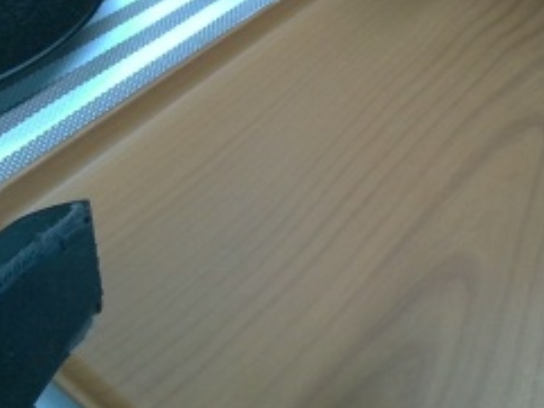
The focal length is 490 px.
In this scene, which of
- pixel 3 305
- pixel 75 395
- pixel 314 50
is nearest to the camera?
pixel 3 305

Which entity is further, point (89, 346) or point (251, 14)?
point (251, 14)

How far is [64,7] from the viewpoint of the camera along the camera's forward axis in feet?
0.744

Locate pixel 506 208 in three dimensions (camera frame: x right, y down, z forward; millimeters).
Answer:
(93, 2, 189)

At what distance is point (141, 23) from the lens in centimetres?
25.5

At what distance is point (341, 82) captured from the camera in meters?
0.229

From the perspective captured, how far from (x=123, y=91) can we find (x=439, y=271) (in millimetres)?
155

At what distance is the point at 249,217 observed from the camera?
0.590 ft

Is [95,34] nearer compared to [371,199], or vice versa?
[371,199]

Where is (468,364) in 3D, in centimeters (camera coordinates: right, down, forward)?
(6.1, 5.0, 15.1)

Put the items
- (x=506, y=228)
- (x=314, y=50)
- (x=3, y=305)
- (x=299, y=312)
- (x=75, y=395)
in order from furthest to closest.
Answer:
(x=314, y=50) → (x=506, y=228) → (x=299, y=312) → (x=75, y=395) → (x=3, y=305)

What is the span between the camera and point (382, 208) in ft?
0.608

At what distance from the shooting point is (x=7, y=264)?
66 millimetres

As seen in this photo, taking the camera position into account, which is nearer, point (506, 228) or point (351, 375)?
point (351, 375)

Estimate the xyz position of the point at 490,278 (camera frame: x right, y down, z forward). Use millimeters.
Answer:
(77, 26, 170)

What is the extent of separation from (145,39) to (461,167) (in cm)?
16.5

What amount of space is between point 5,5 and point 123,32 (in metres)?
0.056

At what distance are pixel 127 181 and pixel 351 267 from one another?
0.089 meters

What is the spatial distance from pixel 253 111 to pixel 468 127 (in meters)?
0.097

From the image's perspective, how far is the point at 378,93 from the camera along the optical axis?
226 millimetres

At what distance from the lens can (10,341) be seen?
65mm

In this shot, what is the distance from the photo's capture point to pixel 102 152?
19.3 centimetres

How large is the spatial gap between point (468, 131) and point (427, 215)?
55 millimetres
